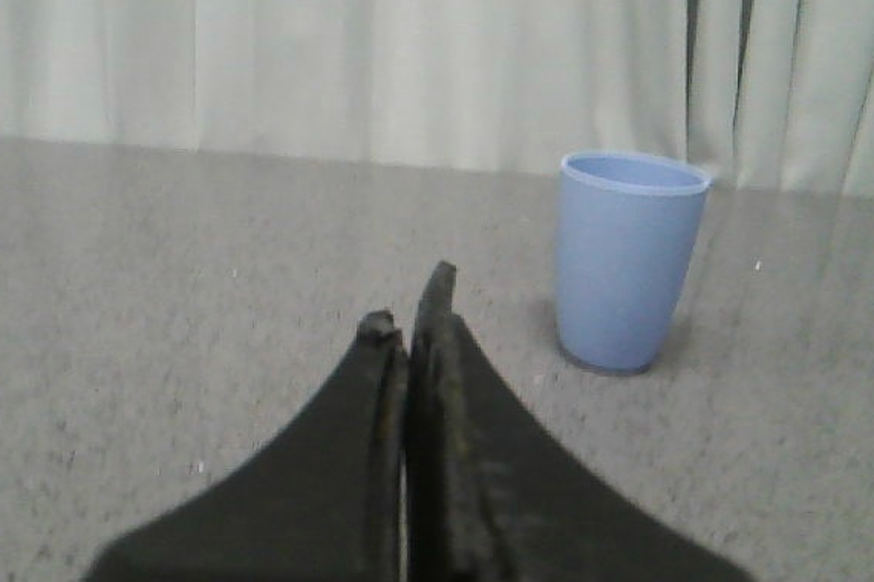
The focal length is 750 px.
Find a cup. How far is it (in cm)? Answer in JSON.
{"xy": [631, 207], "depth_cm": 37.4}
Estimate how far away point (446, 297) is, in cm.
13.7
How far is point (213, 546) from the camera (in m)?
0.059
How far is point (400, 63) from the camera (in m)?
0.777
